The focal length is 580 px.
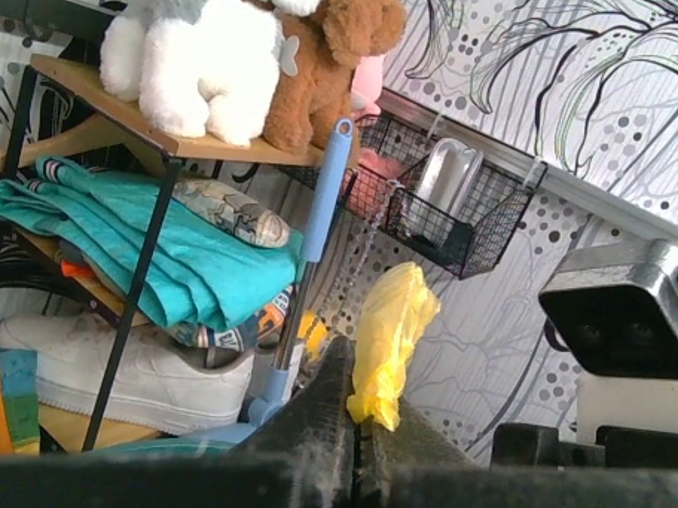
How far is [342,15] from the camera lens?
0.555 metres

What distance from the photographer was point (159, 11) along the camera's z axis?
478mm

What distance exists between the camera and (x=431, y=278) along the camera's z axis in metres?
0.886

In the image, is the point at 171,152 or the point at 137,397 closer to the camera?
the point at 171,152

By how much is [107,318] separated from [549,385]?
23.07 inches

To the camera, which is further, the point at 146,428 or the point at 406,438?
the point at 146,428

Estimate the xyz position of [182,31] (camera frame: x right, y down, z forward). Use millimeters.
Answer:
(-124, -175, 474)

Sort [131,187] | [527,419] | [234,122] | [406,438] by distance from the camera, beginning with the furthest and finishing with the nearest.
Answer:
[527,419], [131,187], [234,122], [406,438]

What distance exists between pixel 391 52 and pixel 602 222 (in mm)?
402

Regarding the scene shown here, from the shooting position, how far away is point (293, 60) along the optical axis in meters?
0.536

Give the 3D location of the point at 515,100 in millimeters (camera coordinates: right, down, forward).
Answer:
(241, -209, 792)

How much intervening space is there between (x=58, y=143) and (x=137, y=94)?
170mm

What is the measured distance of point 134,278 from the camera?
0.499 m

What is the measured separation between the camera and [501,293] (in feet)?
2.701

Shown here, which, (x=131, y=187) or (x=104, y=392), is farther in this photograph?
(x=131, y=187)

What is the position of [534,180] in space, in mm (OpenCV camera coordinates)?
(260, -97, 763)

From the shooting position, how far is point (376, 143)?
89.0 cm

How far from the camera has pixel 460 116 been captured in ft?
2.747

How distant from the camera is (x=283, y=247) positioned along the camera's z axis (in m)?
0.653

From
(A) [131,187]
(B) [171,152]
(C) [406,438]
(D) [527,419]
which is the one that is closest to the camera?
(C) [406,438]

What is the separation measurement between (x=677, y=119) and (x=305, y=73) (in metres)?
0.451

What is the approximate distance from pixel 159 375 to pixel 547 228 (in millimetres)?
531

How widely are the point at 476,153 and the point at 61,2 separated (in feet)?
1.526
